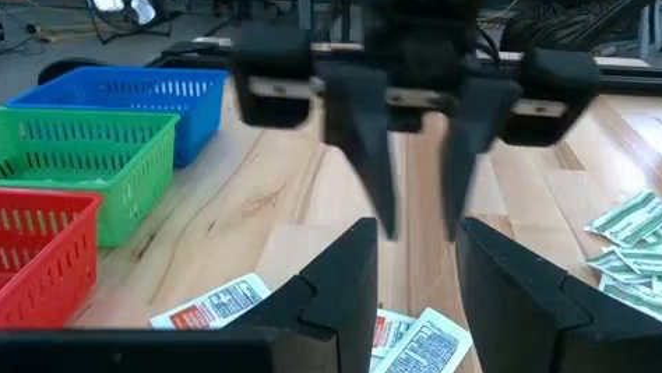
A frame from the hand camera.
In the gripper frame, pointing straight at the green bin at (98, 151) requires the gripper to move down.
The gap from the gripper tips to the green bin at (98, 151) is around 355 mm.
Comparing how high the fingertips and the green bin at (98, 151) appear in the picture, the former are lower.
